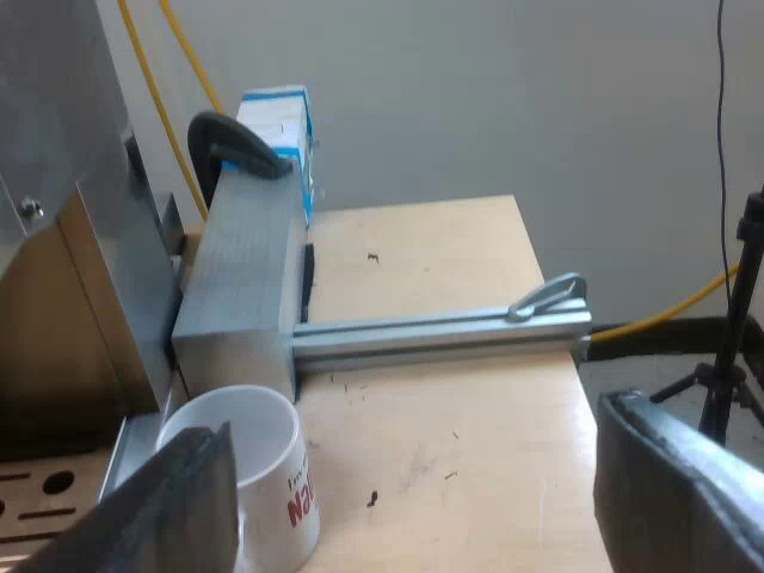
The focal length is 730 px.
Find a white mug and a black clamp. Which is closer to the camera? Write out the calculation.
White mug: at (272, 468), depth ≈ 39.5 cm
Black clamp: at (239, 143), depth ≈ 72.4 cm
Compare the depths: 39.5 < 72.4
Closer to the camera: white mug
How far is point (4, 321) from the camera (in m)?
0.45
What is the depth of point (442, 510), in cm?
47.8
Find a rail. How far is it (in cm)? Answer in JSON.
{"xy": [442, 328], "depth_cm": 58.1}
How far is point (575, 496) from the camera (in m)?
0.48
